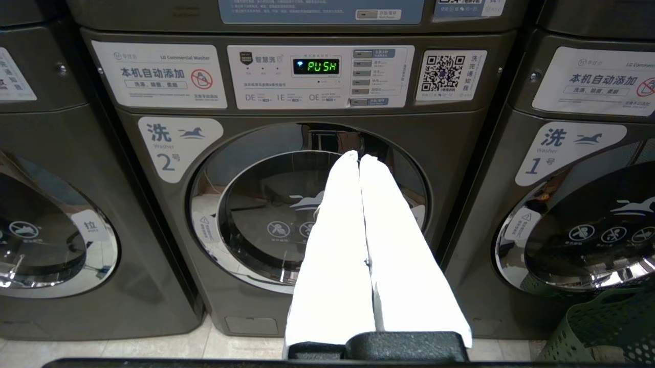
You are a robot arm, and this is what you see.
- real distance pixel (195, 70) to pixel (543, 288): 99.8 cm
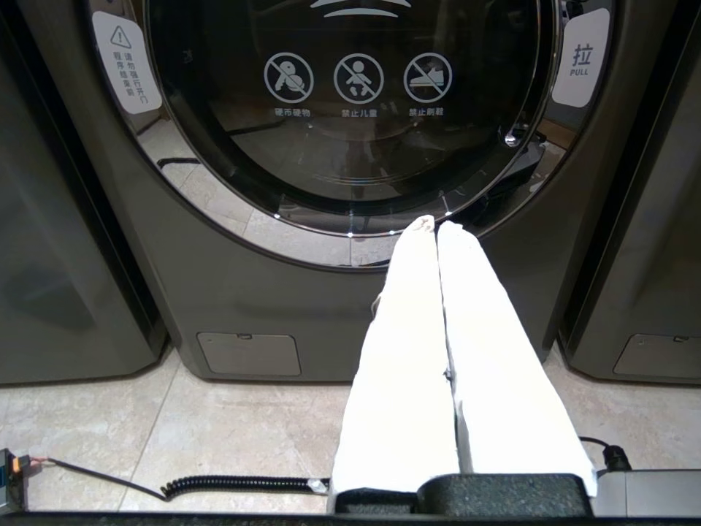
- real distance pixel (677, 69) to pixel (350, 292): 50.0 cm
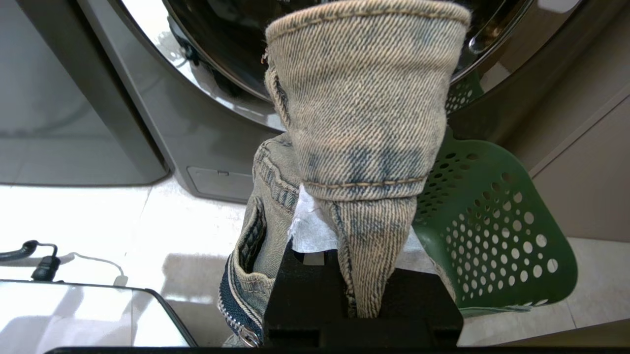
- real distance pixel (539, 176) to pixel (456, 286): 28.2 cm
